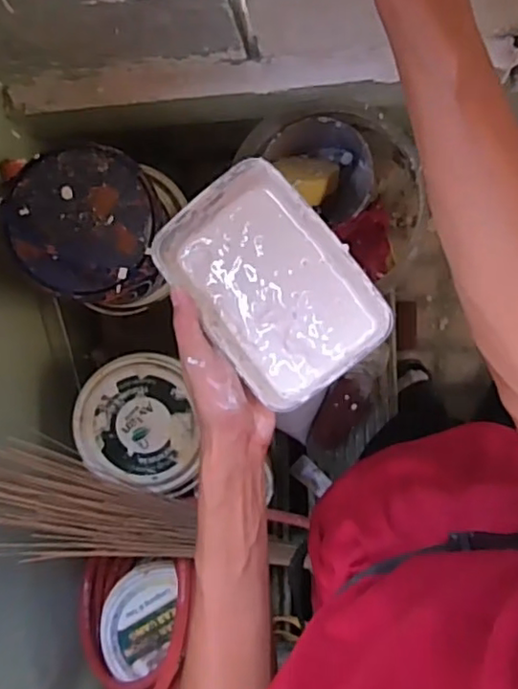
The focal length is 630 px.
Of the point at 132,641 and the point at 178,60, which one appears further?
the point at 132,641

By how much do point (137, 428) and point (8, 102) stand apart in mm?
416

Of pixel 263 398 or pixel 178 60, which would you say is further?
pixel 178 60

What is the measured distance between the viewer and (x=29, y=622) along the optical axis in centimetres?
74.4

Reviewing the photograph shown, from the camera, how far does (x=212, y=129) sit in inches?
41.01

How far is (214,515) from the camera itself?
1.438 ft

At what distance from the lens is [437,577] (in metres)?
0.381

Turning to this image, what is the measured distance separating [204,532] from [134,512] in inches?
11.08

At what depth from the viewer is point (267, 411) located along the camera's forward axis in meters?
0.464

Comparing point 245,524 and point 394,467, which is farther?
point 394,467

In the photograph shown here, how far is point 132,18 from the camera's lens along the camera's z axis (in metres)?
0.625

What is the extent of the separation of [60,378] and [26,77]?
1.208 feet

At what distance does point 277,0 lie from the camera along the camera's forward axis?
0.626 metres

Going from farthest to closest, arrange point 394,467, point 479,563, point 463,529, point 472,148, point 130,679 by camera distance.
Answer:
point 130,679, point 394,467, point 463,529, point 479,563, point 472,148

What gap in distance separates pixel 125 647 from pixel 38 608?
4.66 inches

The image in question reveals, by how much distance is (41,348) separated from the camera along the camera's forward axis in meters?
0.809

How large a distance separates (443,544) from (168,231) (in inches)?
12.02

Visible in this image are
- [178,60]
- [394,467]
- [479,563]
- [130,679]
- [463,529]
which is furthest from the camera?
[130,679]

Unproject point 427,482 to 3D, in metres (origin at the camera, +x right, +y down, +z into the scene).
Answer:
(0.129, 0.106, 0.474)

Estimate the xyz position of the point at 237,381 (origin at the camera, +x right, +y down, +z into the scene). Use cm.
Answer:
(-1.5, 2.6, 44.5)

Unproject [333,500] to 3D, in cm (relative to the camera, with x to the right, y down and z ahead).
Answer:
(6.8, 14.2, 56.4)

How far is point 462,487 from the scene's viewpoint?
46.1cm

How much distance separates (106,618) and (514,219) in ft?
2.263
